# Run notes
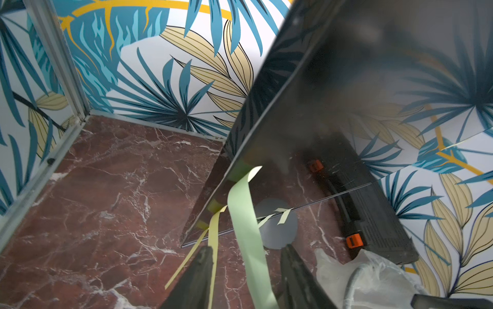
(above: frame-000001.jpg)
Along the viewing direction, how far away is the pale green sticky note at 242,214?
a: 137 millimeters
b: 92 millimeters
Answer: b: 92 millimeters
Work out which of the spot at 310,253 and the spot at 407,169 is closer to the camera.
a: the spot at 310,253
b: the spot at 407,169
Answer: a: the spot at 310,253
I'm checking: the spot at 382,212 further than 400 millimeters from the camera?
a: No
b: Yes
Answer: b: Yes
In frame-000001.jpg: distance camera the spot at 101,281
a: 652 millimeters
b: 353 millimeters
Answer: b: 353 millimeters
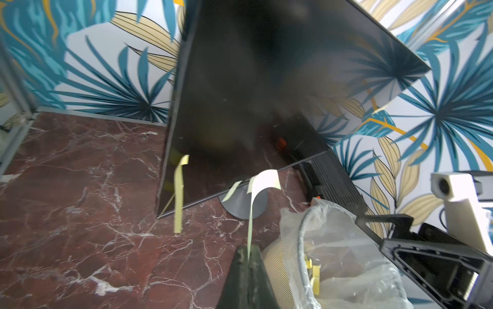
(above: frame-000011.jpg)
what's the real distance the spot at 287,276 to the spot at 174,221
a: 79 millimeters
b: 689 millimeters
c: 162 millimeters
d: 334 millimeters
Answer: d: 334 millimeters
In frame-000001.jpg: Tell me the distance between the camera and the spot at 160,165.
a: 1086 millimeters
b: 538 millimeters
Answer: b: 538 millimeters
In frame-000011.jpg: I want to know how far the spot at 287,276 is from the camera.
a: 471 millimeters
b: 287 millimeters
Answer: b: 287 millimeters
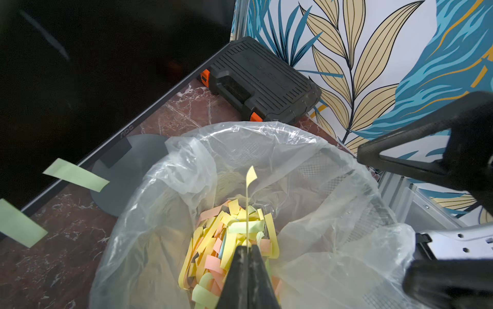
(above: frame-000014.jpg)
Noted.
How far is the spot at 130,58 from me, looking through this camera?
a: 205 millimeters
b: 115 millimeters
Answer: a: 205 millimeters
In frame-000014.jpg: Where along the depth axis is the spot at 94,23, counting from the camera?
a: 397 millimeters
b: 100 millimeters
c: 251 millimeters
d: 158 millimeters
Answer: d: 158 millimeters
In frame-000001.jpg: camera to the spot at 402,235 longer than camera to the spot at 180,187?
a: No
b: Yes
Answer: b: Yes
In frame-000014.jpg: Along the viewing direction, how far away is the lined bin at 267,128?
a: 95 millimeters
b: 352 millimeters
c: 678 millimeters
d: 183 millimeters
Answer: d: 183 millimeters
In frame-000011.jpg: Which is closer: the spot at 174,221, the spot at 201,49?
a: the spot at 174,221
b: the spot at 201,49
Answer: b: the spot at 201,49
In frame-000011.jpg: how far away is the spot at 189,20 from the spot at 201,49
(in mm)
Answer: 14 millimeters.
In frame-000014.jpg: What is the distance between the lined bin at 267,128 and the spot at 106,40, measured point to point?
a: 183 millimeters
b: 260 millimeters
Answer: a: 183 millimeters
